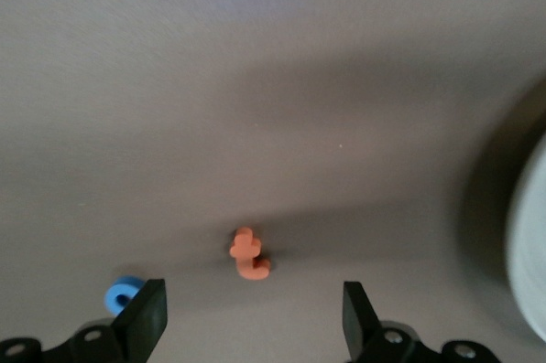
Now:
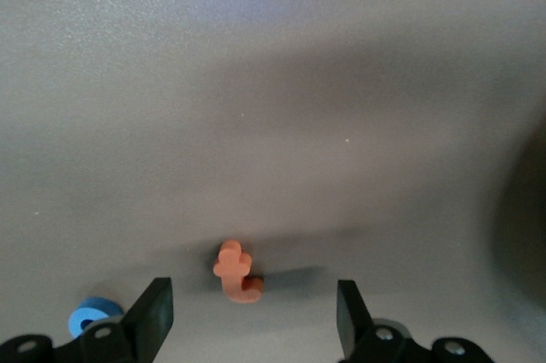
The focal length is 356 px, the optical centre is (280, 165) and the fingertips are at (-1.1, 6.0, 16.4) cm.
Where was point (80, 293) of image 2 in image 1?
[114, 272]
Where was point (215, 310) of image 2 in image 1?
[231, 284]
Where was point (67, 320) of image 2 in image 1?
[103, 296]
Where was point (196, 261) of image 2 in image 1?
[214, 243]
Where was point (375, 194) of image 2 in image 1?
[364, 182]
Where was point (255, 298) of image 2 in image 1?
[264, 275]
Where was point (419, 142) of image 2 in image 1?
[403, 137]
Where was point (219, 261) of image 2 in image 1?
[234, 244]
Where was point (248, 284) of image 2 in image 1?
[258, 263]
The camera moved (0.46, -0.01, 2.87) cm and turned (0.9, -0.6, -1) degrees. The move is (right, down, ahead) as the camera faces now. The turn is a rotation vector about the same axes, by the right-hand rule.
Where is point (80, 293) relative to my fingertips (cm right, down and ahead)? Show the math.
In image 1: (114, 272)
Lens distortion: small
Without the rotation = (114, 272) rotated by (-0.9, 0.6, 1) degrees = (116, 275)
Parallax in x = 116 - 80 = 36 px
Pixels from centre = 116 - 280 = -164 px
Depth = (focal length * move right - pixels from centre * move ahead) / parallax = (356 * 0.46 - (-164) * 2.87) / 36 = (163.76 - (-470.68)) / 36 = 634.44 / 36 = 17.6 cm
Right of the camera = (x - centre x) * depth / focal length = (80 - 280) * 17.6 / 356 = -9.9 cm
Down from the camera = (y - centre y) * depth / focal length = (293 - 165) * 17.6 / 356 = 6.3 cm
From the fingertips = (right, down, depth) - fingertips = (-9.9, 6.3, 17.6) - (-1.1, 6.0, 16.4) = (-8.8, 0.3, 1.2) cm
Would the fingertips close on that exact spot? no
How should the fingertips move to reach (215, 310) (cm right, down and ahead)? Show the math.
In image 1: (231, 284)
Lens distortion: small
Without the rotation = (231, 284) rotated by (-0.9, 0.6, 1) degrees = (232, 289)
Parallax in y = 289 - 310 = -21 px
Pixels from centre = 289 - 165 = 124 px
Depth = (focal length * move down - pixels from centre * move ahead) / parallax = (356 * (-0.01) - 124 * 2.87) / (-21) = (-3.56 - 355.88) / (-21) = -359.44 / (-21) = 17.1 cm
Right of the camera = (x - centre x) * depth / focal length = (215 - 280) * 17.1 / 356 = -3.1 cm
Down from the camera = (y - centre y) * depth / focal length = (310 - 165) * 17.1 / 356 = 7.0 cm
From the fingertips = (right, down, depth) - fingertips = (-3.1, 7.0, 17.1) - (-1.1, 6.0, 16.4) = (-2.0, 1.0, 0.7) cm
Would the fingertips close on that exact spot? maybe
